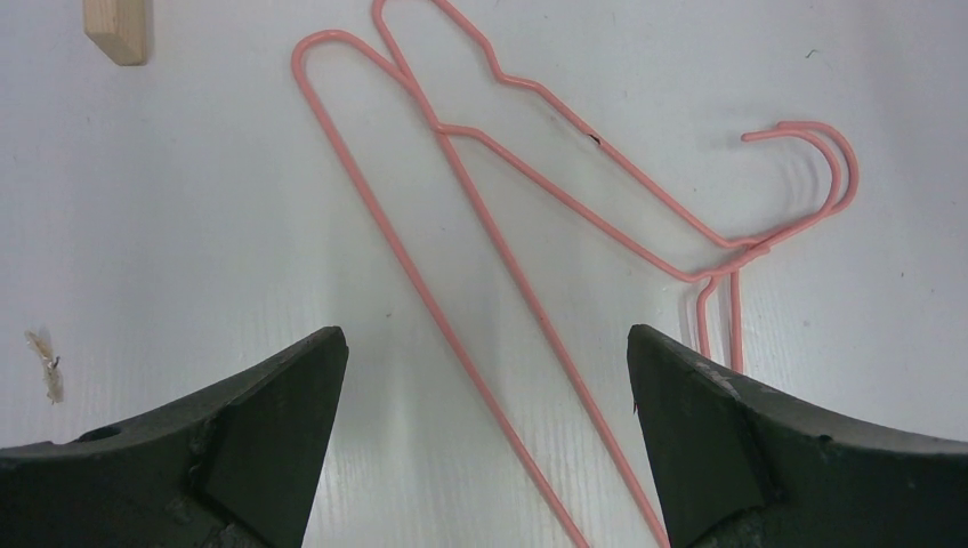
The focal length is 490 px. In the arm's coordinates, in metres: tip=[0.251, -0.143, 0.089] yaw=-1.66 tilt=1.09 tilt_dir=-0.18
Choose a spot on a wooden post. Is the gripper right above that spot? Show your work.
Wooden post: pixel (109, 33)
Spot straight below the gripper: (458, 349)
Gap right in the picture ≈ -0.149 m
Gap up in the picture ≈ 0.128 m
Picture right, in the arm's axes = (cos(yaw), sin(yaw)) = (cos(-1.66), sin(-1.66)) = (-0.089, -0.996)
Picture up, in the arm's axes = (-sin(yaw), cos(yaw)) = (0.996, -0.089)
Move = gap right · picture right + gap up · picture up = -0.149 · (-0.089, -0.996) + 0.128 · (0.996, -0.089) = (0.141, 0.137) m
Goal = tip + move = (0.251, -0.143) + (0.141, 0.137) = (0.392, -0.006) m
Length of the move = √(0.141² + 0.137²) = 0.197 m
Lined up (within 0.02 m)? 0.197 ≥ 0.02, so no
